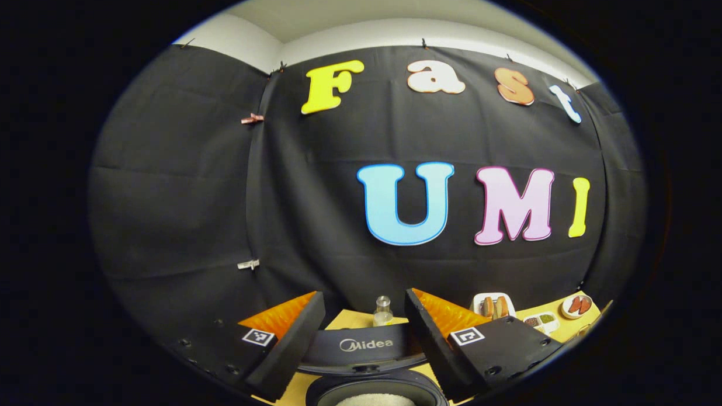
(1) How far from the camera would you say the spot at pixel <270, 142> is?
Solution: approx. 71.9 centimeters
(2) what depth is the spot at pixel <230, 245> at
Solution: approx. 58.3 centimeters
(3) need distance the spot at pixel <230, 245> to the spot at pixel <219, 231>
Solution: approx. 7.7 centimeters
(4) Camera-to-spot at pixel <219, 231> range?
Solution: approx. 54.7 centimeters
